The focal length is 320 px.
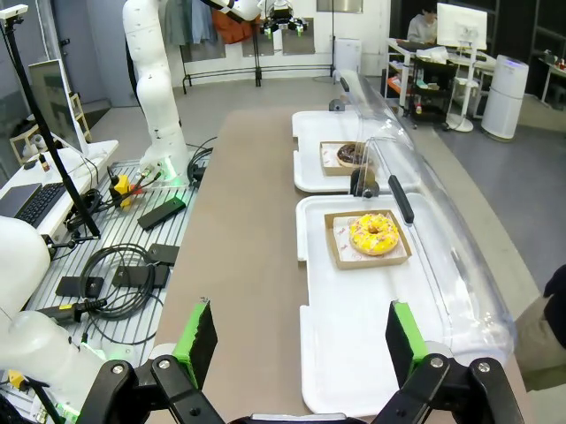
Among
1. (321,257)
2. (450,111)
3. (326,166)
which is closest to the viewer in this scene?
(321,257)

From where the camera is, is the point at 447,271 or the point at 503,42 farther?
the point at 503,42

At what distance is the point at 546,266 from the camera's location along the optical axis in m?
1.531

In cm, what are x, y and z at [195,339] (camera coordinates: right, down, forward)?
(-3.4, 4.6, 11.3)

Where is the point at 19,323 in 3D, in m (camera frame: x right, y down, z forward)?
(-0.387, 0.153, 0.335)

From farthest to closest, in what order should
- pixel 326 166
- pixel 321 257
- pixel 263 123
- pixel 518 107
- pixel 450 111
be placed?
pixel 450 111
pixel 518 107
pixel 263 123
pixel 326 166
pixel 321 257

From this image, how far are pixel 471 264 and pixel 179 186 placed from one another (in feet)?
3.019

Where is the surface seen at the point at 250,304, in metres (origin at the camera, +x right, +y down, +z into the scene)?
(-0.055, 0.144, 0.526)

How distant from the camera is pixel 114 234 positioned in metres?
0.890

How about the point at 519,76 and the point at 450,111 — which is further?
the point at 450,111

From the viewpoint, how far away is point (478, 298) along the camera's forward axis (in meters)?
0.302

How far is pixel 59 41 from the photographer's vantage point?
318.6 centimetres

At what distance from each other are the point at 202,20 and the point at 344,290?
12.927ft

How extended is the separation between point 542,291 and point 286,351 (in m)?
1.805

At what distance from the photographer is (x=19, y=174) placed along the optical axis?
3.721 feet

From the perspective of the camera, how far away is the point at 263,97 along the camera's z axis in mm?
3524

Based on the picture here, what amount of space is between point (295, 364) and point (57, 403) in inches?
17.63

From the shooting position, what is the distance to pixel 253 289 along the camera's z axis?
0.550 meters

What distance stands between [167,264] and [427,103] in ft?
10.384

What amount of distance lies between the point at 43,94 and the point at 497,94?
3.615 metres

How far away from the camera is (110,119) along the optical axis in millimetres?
3553

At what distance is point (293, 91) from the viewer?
363.4 centimetres

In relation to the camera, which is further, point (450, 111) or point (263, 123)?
point (450, 111)
